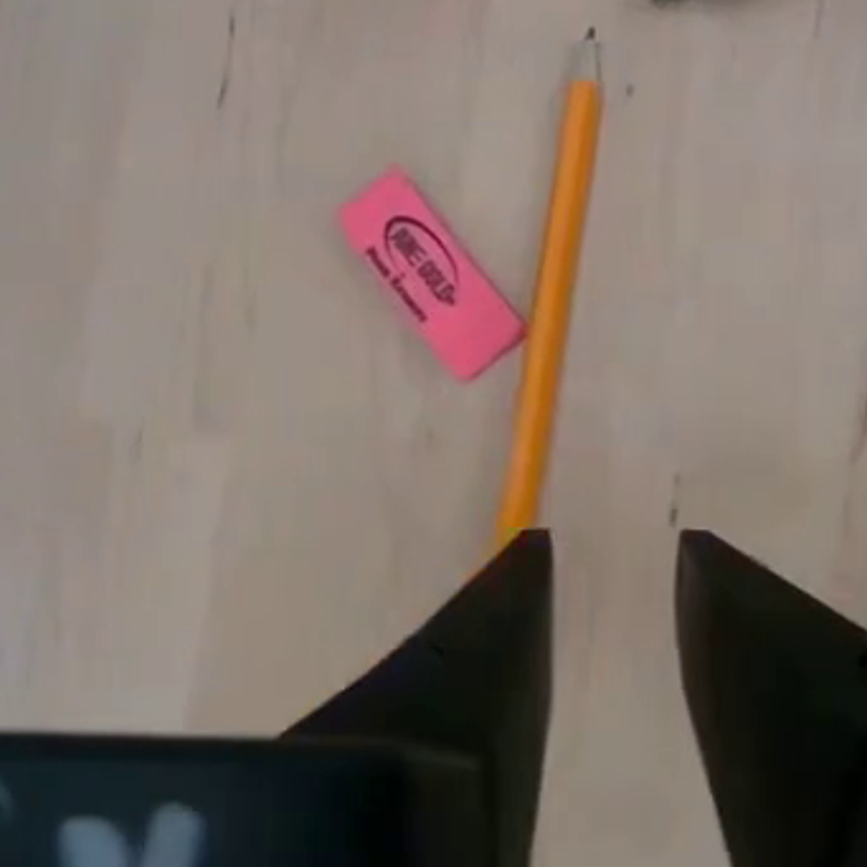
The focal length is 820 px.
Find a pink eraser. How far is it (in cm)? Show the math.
Pixel: (432, 269)
Opposite edges: (363, 192), (495, 359)
Span in the image = √((495 − 363)² + (359 − 192)²) = 213 px
Physical span ≈ 5.0 cm
Depth = focal length × physical span / span in the image = 820 × 5.0 / 213 = 19.2 cm
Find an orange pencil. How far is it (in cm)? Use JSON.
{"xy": [548, 315], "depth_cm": 18.1}
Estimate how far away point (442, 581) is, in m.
0.184
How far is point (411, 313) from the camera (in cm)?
18.6
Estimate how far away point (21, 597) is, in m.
0.203
